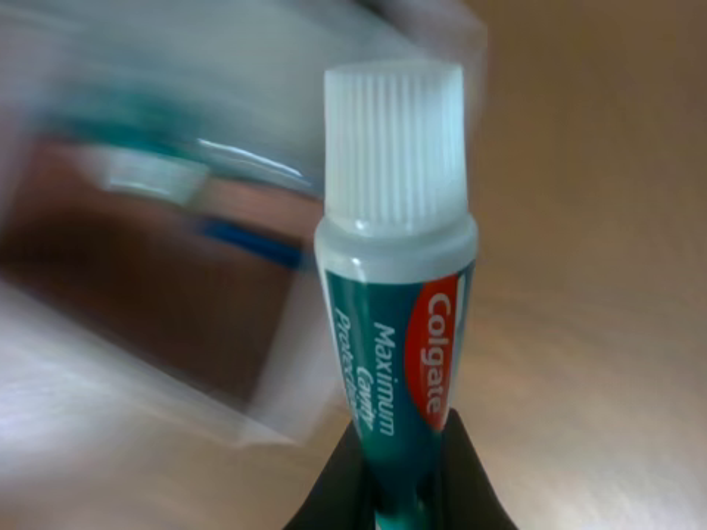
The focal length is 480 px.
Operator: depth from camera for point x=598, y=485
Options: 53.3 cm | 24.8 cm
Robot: 24.8 cm
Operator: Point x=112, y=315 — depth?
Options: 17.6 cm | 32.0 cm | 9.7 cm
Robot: 32.0 cm
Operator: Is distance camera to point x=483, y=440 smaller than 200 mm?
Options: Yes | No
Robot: No
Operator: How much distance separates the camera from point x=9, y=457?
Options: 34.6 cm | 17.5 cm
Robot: 34.6 cm
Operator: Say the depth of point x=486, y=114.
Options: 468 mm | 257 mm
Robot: 257 mm
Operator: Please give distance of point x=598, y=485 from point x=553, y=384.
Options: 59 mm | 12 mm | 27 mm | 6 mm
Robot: 59 mm
